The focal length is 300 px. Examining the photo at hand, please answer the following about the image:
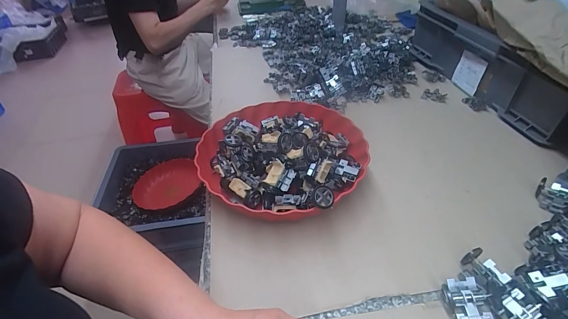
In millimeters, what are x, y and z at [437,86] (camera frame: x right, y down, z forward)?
(329, -156, 653)

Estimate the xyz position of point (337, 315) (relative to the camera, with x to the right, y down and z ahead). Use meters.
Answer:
(0.056, 0.162, 0.315)

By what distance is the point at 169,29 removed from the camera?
111.6 cm

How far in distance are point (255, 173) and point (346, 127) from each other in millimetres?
171

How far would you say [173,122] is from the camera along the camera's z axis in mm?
1851

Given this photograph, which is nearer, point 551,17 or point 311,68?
point 551,17

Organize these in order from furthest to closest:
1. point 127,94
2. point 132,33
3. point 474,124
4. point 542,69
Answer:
point 127,94 > point 132,33 > point 474,124 > point 542,69

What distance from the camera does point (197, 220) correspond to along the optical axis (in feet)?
3.011

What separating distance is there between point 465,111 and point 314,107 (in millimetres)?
301

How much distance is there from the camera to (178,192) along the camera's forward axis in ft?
3.692

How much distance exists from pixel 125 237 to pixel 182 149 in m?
0.921

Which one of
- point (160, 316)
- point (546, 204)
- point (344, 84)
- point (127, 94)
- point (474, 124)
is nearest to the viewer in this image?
point (160, 316)

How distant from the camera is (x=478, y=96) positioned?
60.3 centimetres

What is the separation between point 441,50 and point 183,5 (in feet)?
4.243

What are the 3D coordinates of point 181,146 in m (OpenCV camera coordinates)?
(-0.406, -0.051, 1.205)

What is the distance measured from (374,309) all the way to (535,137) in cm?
42.6

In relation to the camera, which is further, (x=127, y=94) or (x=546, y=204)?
(x=127, y=94)

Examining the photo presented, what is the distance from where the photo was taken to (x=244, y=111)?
0.536 m

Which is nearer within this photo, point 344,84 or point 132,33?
point 344,84

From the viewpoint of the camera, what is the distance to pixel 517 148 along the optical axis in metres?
0.507

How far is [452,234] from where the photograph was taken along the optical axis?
38.2 cm

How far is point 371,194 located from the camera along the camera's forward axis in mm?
432

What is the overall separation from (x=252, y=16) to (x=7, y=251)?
1.198m
